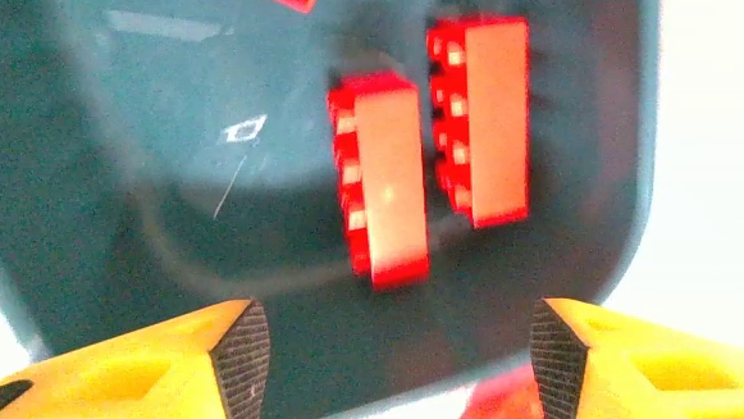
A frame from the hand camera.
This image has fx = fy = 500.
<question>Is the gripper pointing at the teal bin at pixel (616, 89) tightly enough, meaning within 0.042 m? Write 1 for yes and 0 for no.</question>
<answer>0</answer>
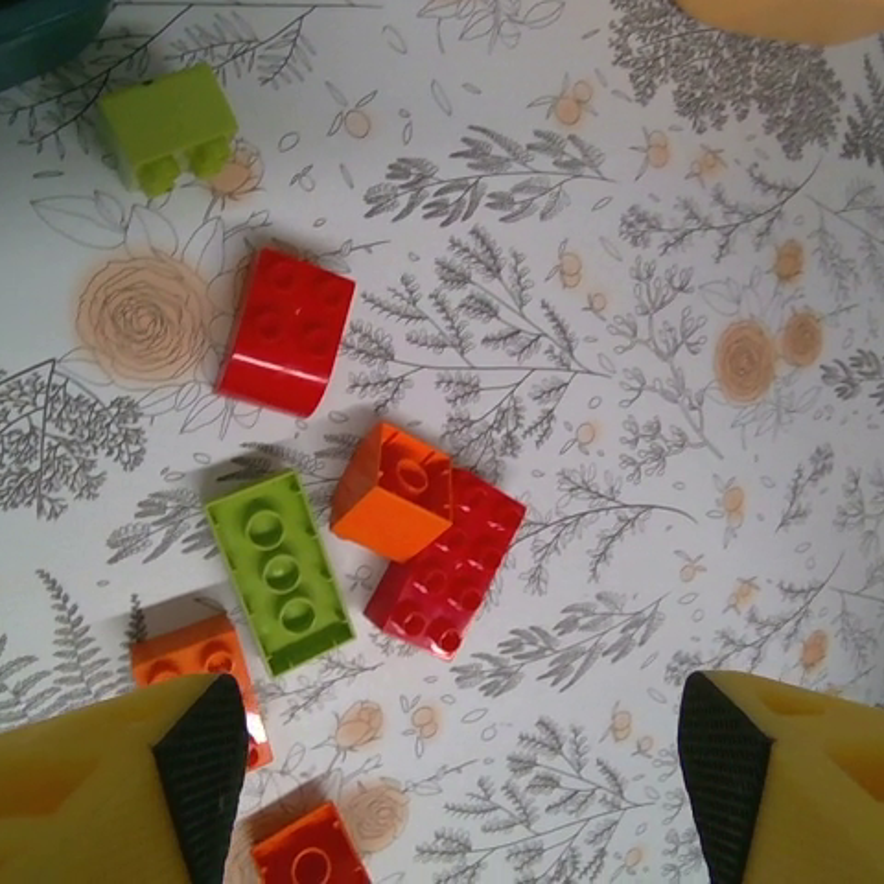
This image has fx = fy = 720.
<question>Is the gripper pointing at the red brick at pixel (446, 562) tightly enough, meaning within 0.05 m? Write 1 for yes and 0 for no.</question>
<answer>0</answer>
